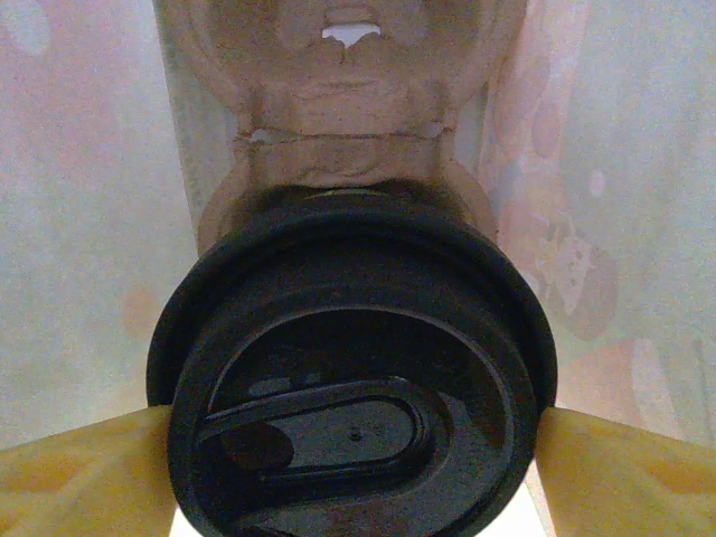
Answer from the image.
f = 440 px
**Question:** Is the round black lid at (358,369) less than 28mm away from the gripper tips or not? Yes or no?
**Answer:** yes

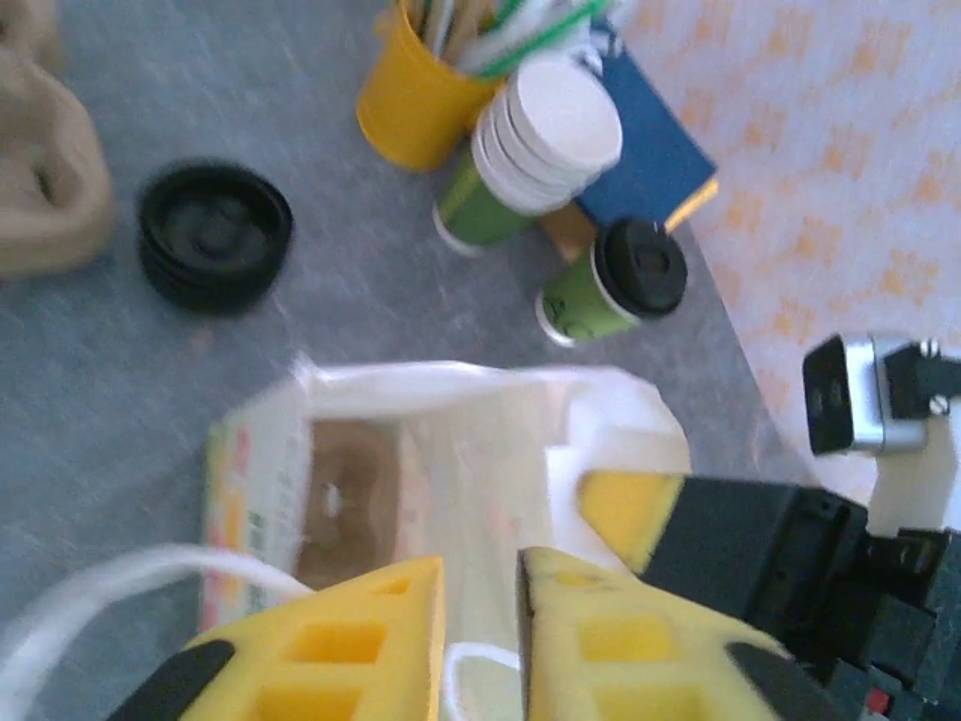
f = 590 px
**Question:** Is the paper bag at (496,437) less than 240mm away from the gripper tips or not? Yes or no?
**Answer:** yes

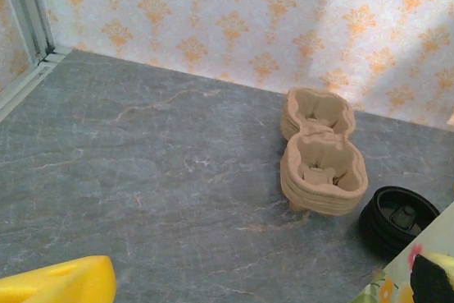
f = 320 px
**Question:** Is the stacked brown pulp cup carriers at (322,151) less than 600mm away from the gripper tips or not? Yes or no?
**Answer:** yes

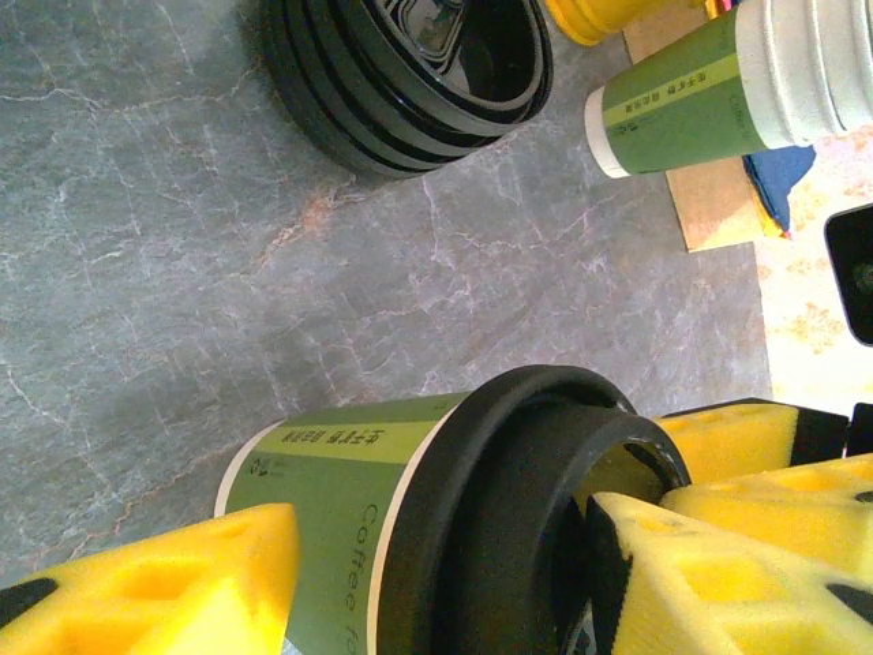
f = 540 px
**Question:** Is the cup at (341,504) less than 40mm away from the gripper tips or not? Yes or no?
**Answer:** yes

